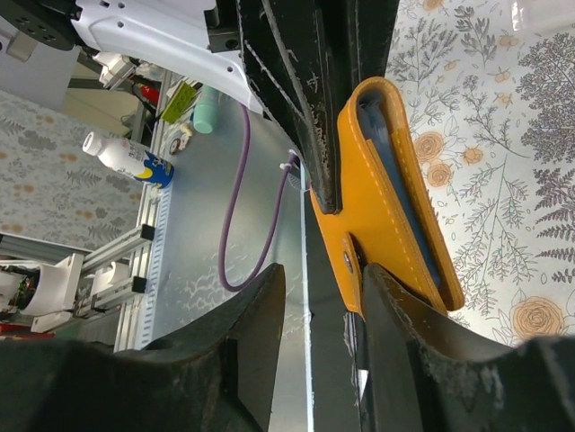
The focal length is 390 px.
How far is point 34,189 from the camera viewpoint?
1.98 meters

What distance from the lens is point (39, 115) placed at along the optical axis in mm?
2098

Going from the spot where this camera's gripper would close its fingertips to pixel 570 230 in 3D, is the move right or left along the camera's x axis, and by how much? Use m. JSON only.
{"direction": "right", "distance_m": 0.224}

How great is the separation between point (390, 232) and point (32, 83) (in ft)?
8.42

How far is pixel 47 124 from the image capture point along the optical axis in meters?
2.11

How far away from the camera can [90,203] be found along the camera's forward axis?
2.12 m

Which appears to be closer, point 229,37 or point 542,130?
point 229,37

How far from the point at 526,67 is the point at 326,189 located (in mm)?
353

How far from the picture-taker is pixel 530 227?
0.33 metres

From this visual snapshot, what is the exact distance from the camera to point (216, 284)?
0.60m

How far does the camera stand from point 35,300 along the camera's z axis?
0.88 meters

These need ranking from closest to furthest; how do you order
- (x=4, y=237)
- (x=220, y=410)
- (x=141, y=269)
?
(x=220, y=410)
(x=141, y=269)
(x=4, y=237)

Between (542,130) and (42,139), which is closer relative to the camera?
(542,130)

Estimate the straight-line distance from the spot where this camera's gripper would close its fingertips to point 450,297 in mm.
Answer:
47

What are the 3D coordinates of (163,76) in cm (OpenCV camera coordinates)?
(-32.7, -37.1, 107.6)

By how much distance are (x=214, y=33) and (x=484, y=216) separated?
29.7 cm

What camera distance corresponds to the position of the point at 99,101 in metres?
2.83

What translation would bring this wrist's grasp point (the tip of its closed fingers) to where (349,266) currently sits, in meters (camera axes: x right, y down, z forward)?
(0.012, 0.001, 0.013)

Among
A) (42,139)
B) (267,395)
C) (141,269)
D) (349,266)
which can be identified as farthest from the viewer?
(42,139)

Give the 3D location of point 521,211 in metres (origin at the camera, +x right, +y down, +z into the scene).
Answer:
(0.214, -0.005, 0.335)

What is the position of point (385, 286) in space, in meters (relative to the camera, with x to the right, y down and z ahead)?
(0.028, 0.020, 0.108)

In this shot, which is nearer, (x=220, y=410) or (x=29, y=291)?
(x=220, y=410)

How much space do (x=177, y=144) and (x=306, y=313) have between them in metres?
0.54

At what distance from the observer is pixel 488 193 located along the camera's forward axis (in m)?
0.36

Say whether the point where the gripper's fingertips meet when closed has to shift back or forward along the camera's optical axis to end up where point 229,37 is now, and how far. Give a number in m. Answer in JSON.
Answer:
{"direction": "forward", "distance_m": 0.030}

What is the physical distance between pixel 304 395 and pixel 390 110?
1.265 feet

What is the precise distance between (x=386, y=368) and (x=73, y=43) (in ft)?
1.48
